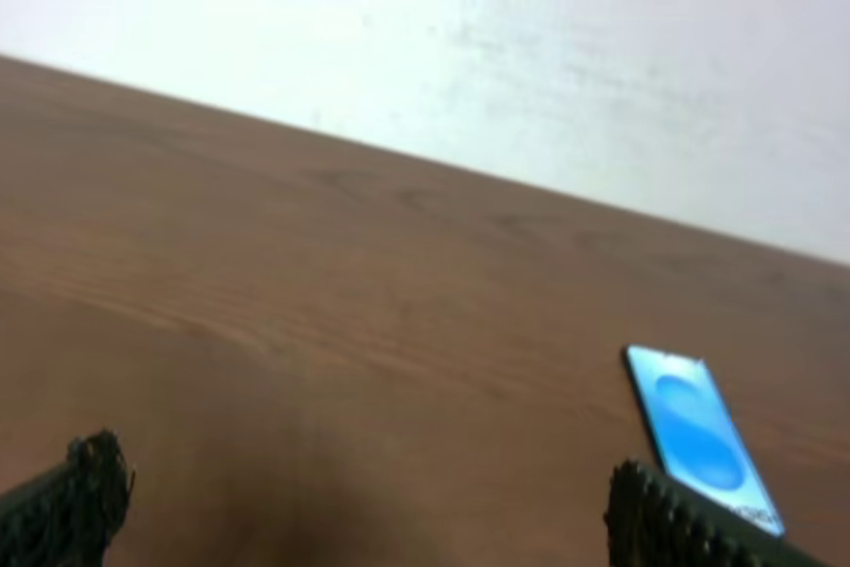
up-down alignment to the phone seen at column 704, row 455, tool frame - 8 in down
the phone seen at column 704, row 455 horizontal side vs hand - right
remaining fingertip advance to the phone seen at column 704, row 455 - 9 in
